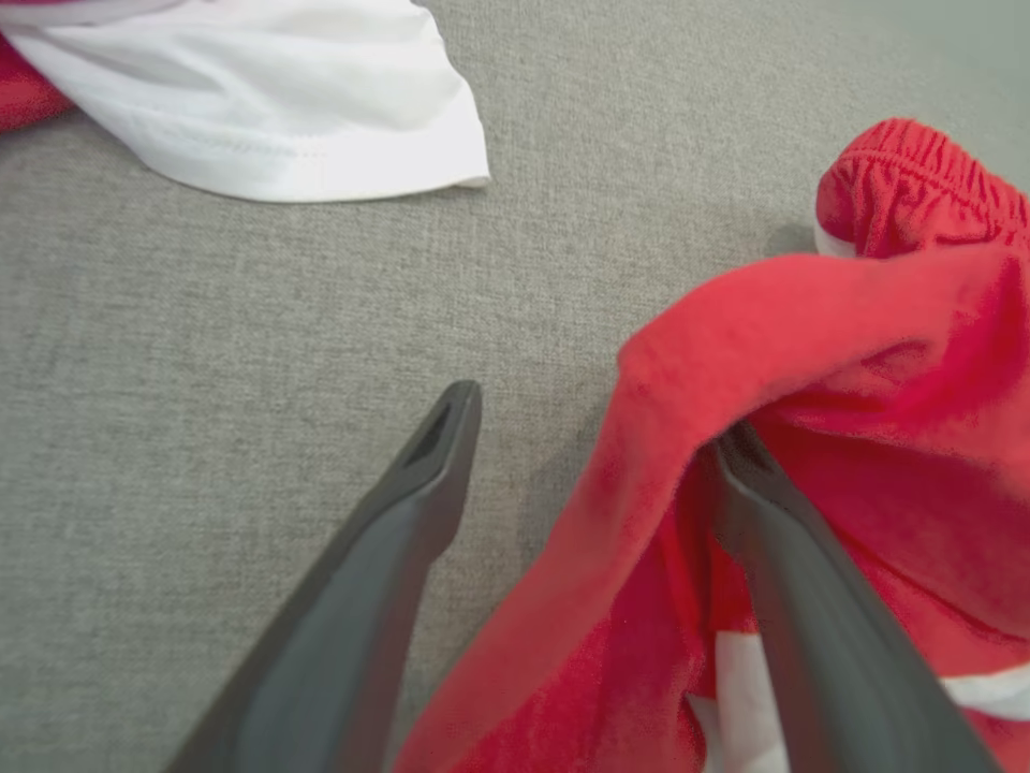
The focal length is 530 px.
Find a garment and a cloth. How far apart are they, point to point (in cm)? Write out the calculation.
Garment: pixel (980, 409), depth ≈ 7.6 cm
Cloth: pixel (283, 100), depth ≈ 12.0 cm
Gap across the image ≈ 14.4 cm
Depth gap = 12.0 − 7.6 = 4.4 cm
Distance = √(gap across the image² + depth gap²) = √(14.4² + 4.4²) = 15.1 cm
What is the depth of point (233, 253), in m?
0.118
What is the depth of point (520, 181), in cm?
14.9
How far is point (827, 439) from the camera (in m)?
0.095
